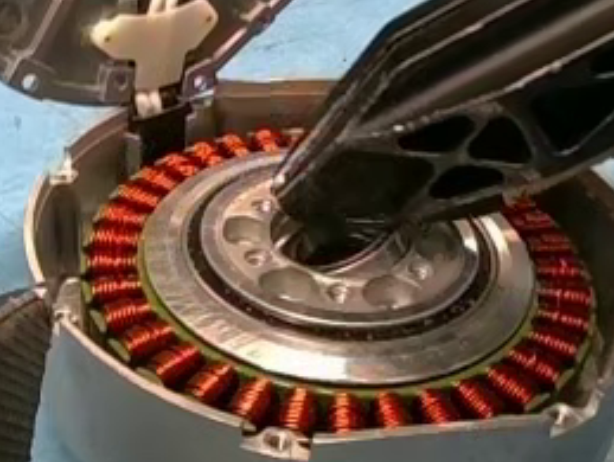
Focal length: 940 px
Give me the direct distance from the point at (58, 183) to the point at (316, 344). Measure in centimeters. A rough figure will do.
5cm
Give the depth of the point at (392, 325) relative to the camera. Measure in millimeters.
127mm
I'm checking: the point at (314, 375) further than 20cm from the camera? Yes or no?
no
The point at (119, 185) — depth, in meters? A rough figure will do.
0.16m
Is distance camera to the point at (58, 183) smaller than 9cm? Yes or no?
no
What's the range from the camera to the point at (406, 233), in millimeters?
140mm
